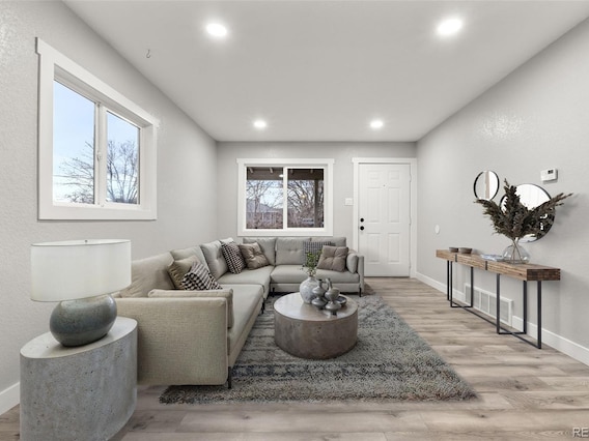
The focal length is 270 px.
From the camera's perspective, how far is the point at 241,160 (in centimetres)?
507

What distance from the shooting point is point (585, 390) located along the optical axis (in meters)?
1.63

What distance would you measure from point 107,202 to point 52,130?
743 mm

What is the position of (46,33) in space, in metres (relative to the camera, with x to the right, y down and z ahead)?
(-1.58, -1.20, 1.82)

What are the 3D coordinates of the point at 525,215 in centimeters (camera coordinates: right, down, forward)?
(196, -4, 220)

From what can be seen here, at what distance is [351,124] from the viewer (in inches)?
161

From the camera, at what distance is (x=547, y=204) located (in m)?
2.08

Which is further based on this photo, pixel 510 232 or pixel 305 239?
pixel 305 239

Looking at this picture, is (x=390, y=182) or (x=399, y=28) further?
(x=390, y=182)

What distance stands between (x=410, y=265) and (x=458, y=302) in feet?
5.07

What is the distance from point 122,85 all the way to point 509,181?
385 centimetres

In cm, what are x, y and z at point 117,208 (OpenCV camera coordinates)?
(-157, -11, 251)

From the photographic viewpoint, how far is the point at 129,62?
8.54ft

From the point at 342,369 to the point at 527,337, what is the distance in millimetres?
1805

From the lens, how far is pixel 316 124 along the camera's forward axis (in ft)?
13.5

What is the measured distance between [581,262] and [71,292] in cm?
323

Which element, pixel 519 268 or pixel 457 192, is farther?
pixel 457 192

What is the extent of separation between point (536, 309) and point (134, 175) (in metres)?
4.07

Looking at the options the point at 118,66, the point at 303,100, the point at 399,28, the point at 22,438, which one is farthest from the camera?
the point at 303,100

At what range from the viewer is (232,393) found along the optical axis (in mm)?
1713

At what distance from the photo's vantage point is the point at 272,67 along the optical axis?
2585 mm

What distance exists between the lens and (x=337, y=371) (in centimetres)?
192

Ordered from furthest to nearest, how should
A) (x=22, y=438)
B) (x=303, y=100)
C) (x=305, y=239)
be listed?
1. (x=305, y=239)
2. (x=303, y=100)
3. (x=22, y=438)
